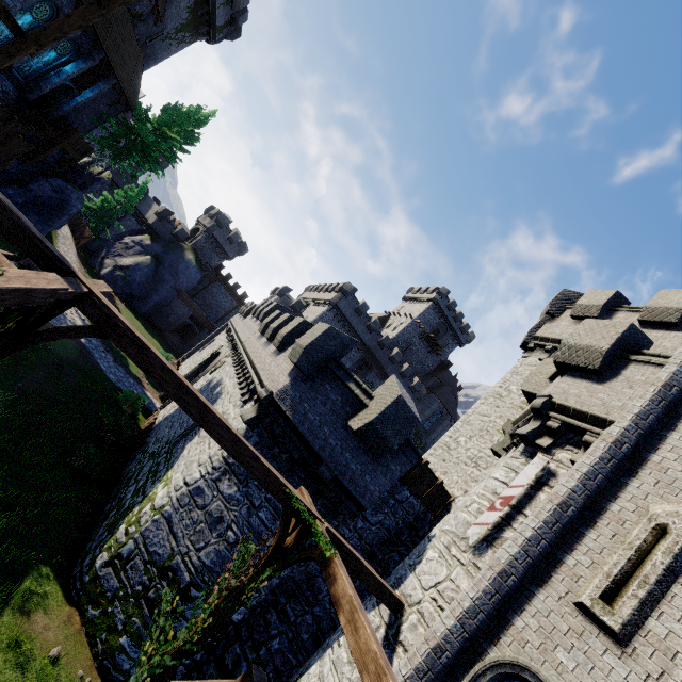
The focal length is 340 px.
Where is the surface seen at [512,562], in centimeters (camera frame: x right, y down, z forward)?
(357, 461, 711)

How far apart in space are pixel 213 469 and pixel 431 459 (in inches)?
382

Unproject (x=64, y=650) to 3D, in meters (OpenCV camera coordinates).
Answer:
(-7.50, 8.40, 9.25)

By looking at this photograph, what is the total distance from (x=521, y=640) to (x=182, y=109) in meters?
40.2

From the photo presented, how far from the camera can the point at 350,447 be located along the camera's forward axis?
10.7 m

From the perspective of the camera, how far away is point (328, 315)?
46.2 metres

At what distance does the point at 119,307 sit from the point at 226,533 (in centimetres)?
3595

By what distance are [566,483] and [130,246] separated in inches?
1983

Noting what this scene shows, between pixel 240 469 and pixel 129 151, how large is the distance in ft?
97.6

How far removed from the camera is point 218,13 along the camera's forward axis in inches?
1222

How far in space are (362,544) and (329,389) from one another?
601cm

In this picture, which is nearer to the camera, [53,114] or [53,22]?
[53,22]

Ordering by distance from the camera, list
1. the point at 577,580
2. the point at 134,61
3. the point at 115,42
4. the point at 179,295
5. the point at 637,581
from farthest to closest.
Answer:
the point at 179,295, the point at 134,61, the point at 115,42, the point at 577,580, the point at 637,581

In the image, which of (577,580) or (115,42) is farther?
(115,42)

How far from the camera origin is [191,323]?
47719 millimetres

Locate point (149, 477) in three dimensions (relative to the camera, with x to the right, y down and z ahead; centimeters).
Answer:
(-783, 561, 1396)

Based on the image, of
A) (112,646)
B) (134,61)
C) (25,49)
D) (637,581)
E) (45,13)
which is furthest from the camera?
(134,61)

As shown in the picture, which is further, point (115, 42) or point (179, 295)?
point (179, 295)

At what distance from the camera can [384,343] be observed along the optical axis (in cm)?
4866

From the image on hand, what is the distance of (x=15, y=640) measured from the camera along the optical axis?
27.9 feet

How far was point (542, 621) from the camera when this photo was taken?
648cm

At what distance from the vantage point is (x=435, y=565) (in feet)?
28.0

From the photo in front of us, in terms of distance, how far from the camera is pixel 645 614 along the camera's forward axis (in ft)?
18.9
